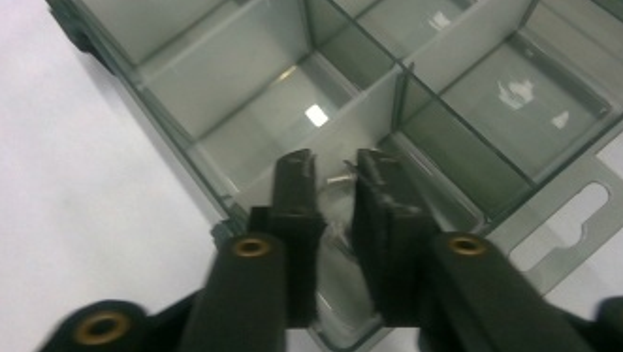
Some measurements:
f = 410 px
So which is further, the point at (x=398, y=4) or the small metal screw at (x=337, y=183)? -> the point at (x=398, y=4)
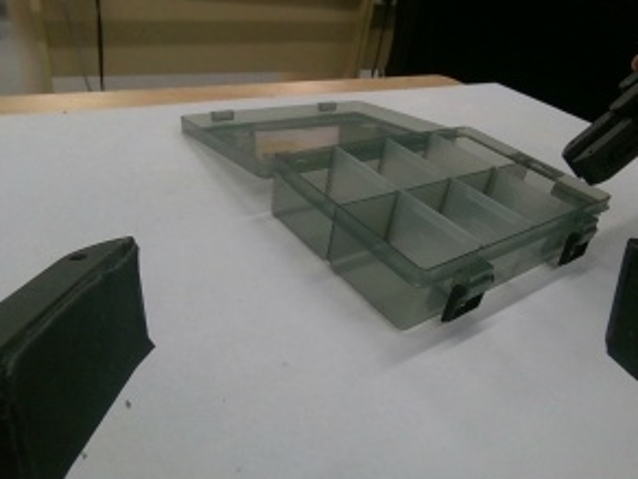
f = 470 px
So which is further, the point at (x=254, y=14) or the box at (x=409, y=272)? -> the point at (x=254, y=14)
